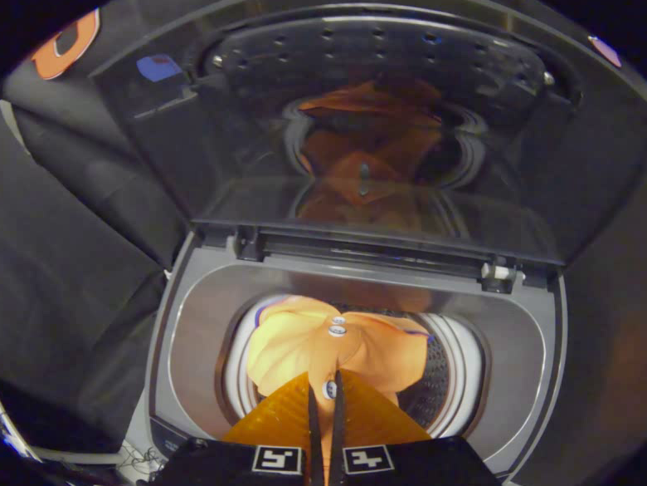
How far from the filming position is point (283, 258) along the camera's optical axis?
0.756 feet

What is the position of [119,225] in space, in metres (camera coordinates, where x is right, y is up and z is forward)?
(-0.681, 0.087, 0.696)

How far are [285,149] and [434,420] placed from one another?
28.4 cm

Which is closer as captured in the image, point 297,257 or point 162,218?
point 297,257

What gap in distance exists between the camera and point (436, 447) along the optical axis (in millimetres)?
52

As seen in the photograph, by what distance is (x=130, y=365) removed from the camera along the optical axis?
0.832m

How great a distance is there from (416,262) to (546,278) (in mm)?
123

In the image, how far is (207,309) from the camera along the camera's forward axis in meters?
0.237

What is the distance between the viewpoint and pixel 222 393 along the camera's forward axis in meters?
0.209

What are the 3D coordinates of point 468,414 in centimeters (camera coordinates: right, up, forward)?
(13.7, -18.0, 17.2)

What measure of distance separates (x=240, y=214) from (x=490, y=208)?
0.617 feet

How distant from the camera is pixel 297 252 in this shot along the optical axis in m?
0.227

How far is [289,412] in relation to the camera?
0.283 ft

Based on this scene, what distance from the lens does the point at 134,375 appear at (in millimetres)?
834

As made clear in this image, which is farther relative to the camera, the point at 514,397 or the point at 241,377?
the point at 241,377

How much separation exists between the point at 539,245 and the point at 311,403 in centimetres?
19.2

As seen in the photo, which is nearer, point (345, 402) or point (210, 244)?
point (345, 402)
